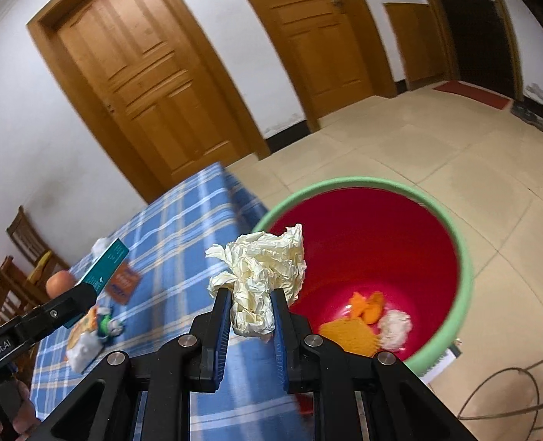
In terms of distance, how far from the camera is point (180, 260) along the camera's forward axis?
0.276 m

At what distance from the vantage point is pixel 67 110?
997mm

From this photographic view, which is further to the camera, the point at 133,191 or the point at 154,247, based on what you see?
the point at 133,191

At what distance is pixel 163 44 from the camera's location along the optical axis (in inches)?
46.96

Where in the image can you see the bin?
(465, 271)

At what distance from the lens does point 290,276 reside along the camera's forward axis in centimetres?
13.2

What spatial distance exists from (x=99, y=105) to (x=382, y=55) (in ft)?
7.393

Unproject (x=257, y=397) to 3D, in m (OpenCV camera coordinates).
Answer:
(-0.007, 0.122, 0.131)

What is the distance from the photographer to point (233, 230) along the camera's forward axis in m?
0.276

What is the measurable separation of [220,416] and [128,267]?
227 mm

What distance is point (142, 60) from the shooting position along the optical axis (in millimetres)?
1213

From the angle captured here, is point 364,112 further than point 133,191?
Yes

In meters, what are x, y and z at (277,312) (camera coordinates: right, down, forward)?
(0.003, 0.039, 0.095)

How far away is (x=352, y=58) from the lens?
1.644 metres

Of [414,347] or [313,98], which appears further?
[313,98]

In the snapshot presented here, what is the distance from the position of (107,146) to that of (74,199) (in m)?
0.506

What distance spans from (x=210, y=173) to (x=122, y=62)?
1.582m

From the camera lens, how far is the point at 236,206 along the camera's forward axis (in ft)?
1.134
